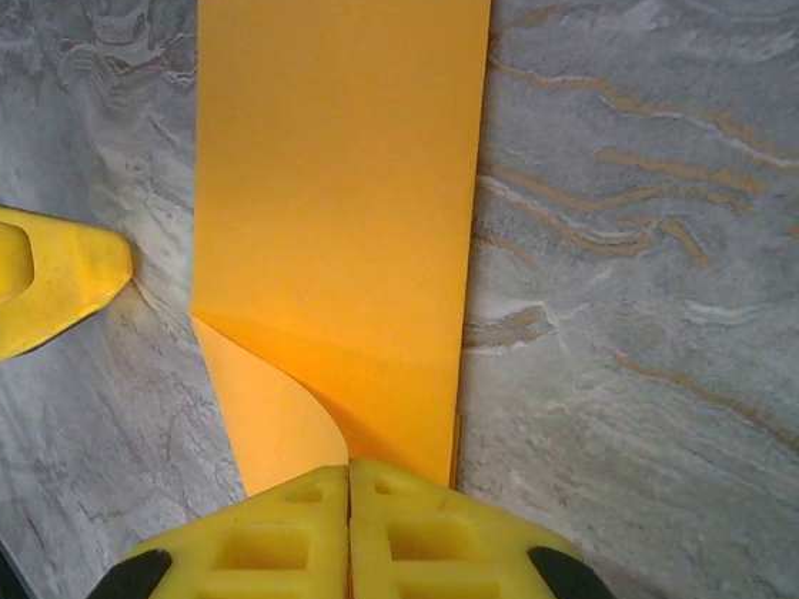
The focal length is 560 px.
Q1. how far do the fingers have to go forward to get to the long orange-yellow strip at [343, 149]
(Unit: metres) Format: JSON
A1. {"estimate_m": 0.056}

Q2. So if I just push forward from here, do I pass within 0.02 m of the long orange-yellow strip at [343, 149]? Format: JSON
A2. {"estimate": false}

